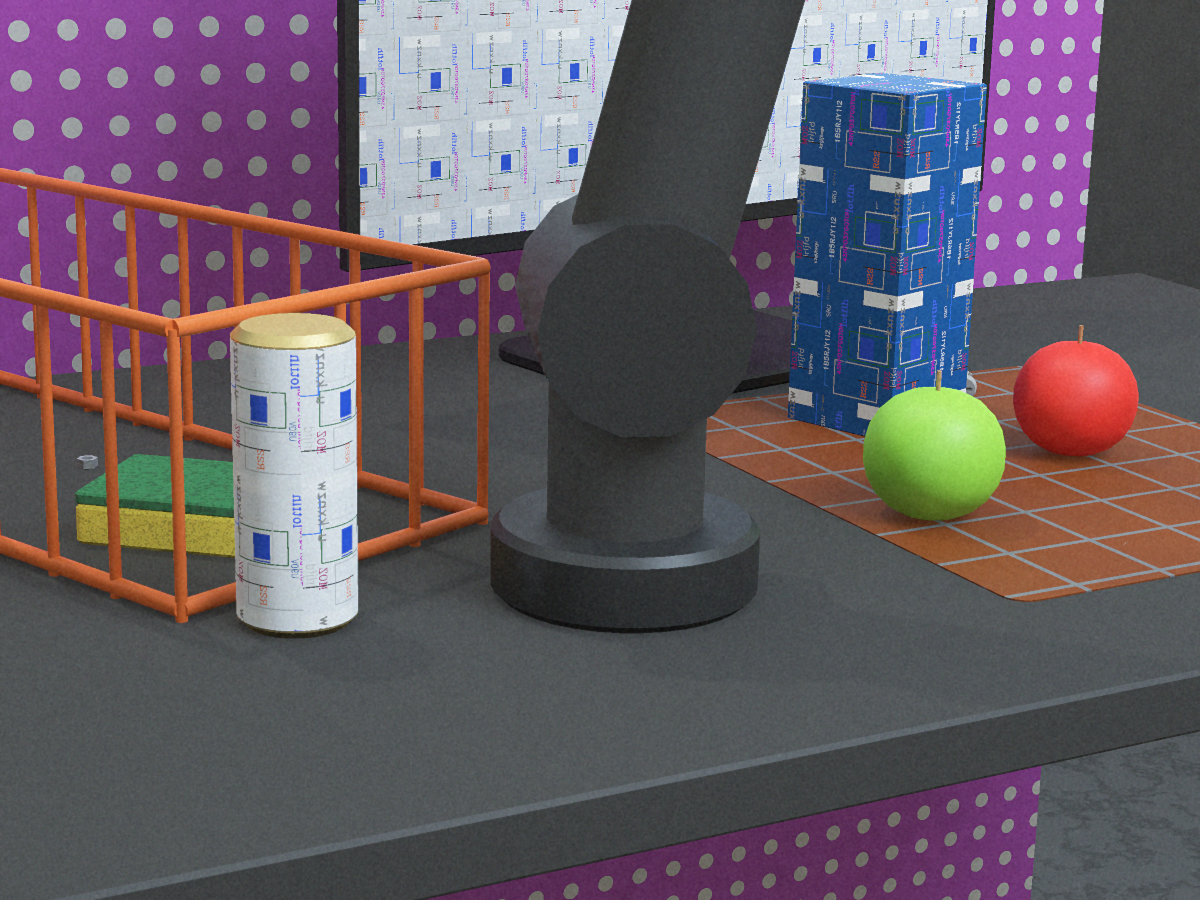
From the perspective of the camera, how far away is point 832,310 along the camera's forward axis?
4.265ft

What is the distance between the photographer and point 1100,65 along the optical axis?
3117 millimetres

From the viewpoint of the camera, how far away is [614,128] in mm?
961

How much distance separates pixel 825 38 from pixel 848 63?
29 mm

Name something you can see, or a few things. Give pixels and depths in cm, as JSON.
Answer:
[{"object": "box", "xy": [883, 242], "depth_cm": 126.6}]

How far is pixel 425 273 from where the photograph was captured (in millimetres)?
1059

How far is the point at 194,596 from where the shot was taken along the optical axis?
98.8cm

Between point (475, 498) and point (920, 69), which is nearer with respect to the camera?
point (475, 498)

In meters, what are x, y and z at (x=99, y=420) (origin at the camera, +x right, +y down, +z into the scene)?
(-0.292, -0.017, 1.304)

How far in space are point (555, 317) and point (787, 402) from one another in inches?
17.75

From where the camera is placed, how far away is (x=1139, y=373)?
147.2 cm

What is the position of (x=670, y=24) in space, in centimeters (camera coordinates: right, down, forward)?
(3.0, -17.9, 94.1)

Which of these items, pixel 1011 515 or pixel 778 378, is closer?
pixel 1011 515

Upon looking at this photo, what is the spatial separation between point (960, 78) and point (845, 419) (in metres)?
0.383

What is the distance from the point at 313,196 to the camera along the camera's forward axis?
1547 millimetres

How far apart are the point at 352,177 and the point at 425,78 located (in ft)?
0.241

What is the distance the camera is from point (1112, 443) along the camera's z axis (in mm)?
1255

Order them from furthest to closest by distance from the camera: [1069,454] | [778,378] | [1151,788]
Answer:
[1151,788]
[778,378]
[1069,454]
